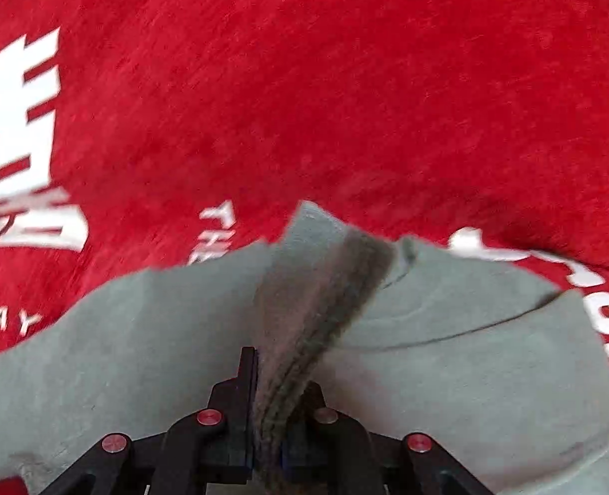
point (x=224, y=442) distance from viewpoint: 6.5 cm
point (x=292, y=71) distance from viewpoint: 20.0 cm
point (x=3, y=219) distance from viewpoint: 30.9 cm
point (x=58, y=336) distance from viewpoint: 17.5 cm
point (x=154, y=241) distance from viewpoint: 29.1 cm
